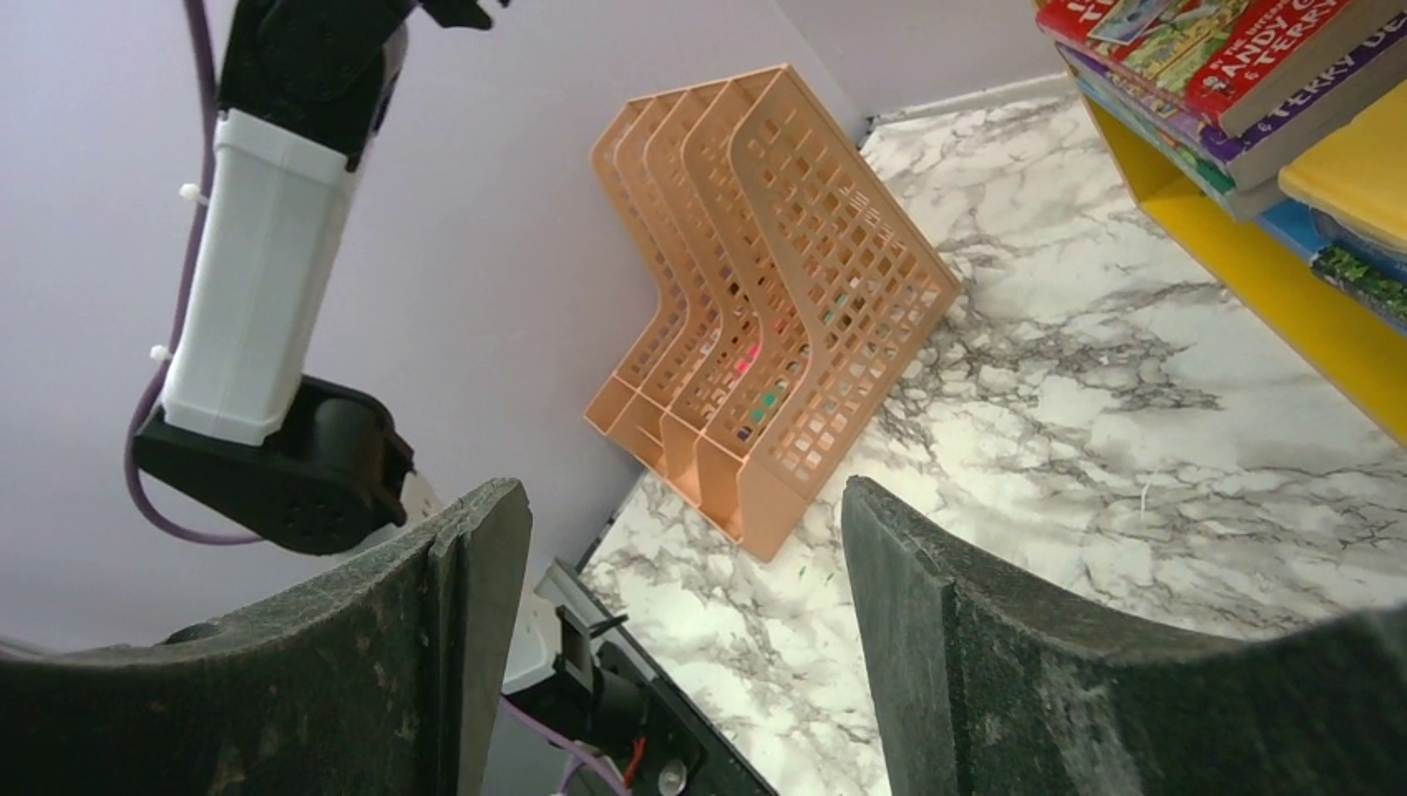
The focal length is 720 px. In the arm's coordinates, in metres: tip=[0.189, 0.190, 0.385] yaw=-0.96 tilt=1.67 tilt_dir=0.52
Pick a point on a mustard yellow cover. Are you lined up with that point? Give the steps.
Mustard yellow cover: pixel (1346, 178)
Spot straight below the gripper: below the image
Offset right in the image ~ 0.185 m
Offset up in the image ~ 0.163 m
Image right, in the arm's axes = (cos(yaw), sin(yaw)) = (cos(-0.96), sin(-0.96)) = (0.574, -0.819)
Image up, in the arm's axes = (-sin(yaw), cos(yaw)) = (0.819, 0.574)
Move = offset right * image right + offset up * image up = 0.185 * (0.574, -0.819) + 0.163 * (0.819, 0.574) = (0.240, -0.058) m
Target = tip + move = (0.189, 0.190) + (0.240, -0.058) = (0.429, 0.132) m
Length of the move = sqrt(0.240**2 + (-0.058)**2) = 0.247 m
Lined up (within 0.02 m)? 0.247 >= 0.02, so no
